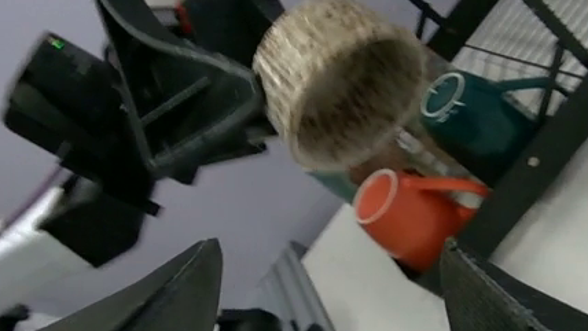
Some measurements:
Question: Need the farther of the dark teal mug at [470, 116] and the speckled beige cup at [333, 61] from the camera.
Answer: The dark teal mug.

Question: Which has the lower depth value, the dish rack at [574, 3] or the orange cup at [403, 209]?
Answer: The orange cup.

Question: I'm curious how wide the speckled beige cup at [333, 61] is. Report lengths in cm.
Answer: Roughly 7.1 cm.

